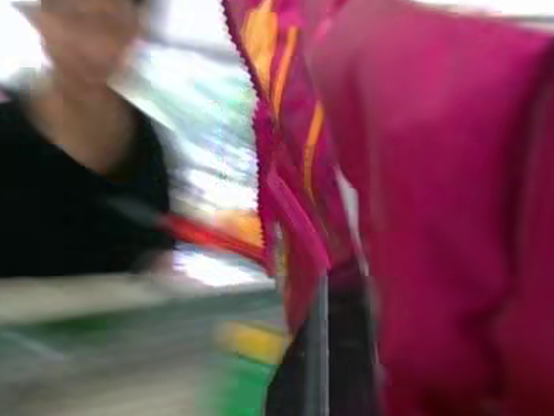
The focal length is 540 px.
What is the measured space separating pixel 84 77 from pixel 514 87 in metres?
0.828

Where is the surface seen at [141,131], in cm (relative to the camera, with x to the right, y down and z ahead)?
(-22.1, -12.5, 92.3)

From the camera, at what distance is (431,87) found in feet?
0.207

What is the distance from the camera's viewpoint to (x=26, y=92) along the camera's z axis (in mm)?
859

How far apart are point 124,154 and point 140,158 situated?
29 mm

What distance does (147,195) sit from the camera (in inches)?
36.14

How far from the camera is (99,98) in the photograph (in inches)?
33.05

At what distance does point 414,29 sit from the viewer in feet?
0.221

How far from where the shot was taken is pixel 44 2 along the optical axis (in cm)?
77.2

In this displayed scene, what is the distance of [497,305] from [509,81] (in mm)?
24

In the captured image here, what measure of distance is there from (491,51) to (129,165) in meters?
0.888

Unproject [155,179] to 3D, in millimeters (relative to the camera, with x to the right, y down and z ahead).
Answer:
(-201, -47, 929)

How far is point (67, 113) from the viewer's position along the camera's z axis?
2.763 ft

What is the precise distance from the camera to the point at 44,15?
2.563ft

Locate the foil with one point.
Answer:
(491, 239)
